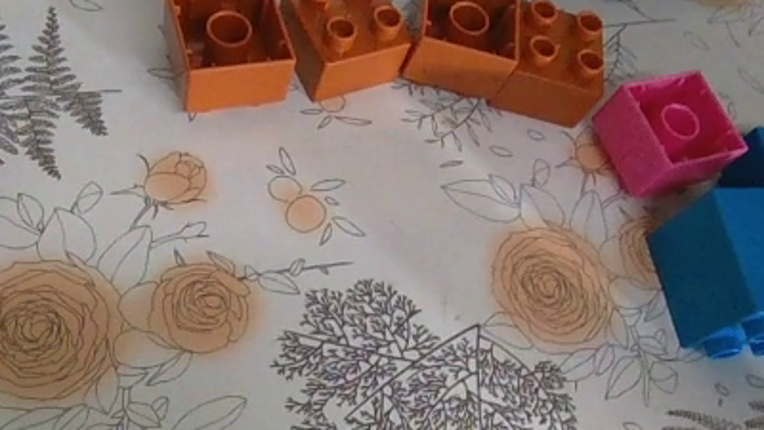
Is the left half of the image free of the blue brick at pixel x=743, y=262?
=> yes
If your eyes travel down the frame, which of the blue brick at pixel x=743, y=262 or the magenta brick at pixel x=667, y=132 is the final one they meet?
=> the blue brick
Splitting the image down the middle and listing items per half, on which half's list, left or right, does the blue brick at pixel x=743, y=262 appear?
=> right
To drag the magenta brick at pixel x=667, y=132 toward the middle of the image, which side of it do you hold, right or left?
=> left
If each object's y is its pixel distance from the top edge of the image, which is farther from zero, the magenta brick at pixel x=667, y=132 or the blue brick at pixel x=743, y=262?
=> the blue brick
